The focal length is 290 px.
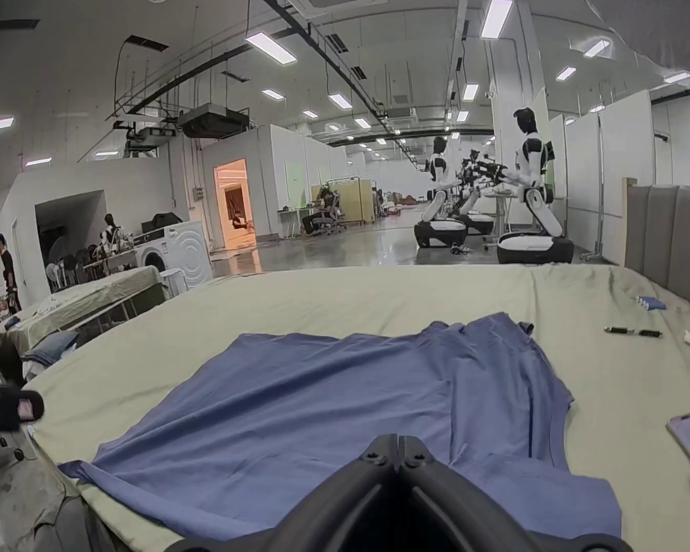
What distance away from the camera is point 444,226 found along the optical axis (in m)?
3.82

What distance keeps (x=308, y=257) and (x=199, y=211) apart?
15.019 feet

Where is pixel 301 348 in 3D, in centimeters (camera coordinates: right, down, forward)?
(-8.9, 14.0, 56.8)

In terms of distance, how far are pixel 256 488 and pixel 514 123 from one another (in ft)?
21.84

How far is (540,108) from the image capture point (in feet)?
9.07

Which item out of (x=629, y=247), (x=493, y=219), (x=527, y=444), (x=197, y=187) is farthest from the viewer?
(x=197, y=187)

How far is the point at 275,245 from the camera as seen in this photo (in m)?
6.84

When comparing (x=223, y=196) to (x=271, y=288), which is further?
(x=223, y=196)

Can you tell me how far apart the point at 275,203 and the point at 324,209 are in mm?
1311

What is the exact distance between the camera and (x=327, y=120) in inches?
314.30

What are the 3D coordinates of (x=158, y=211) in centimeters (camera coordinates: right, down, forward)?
(-491.7, -180.5, 678.1)

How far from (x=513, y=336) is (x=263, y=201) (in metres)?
7.77

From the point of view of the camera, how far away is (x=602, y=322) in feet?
1.53

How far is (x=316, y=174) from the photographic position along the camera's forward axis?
26.777 feet

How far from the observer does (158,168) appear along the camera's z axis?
21.948 feet

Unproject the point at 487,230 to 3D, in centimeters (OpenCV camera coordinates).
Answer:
(241.9, -85.5, 465.5)

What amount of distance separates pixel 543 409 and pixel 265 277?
1.21m

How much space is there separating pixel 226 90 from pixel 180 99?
1.29 m

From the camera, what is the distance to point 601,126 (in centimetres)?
212.5

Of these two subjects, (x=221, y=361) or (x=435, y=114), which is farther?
(x=435, y=114)

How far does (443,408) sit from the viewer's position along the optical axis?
0.34m

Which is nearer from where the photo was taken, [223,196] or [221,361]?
[221,361]

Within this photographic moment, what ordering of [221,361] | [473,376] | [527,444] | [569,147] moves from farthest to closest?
[569,147] → [221,361] → [473,376] → [527,444]
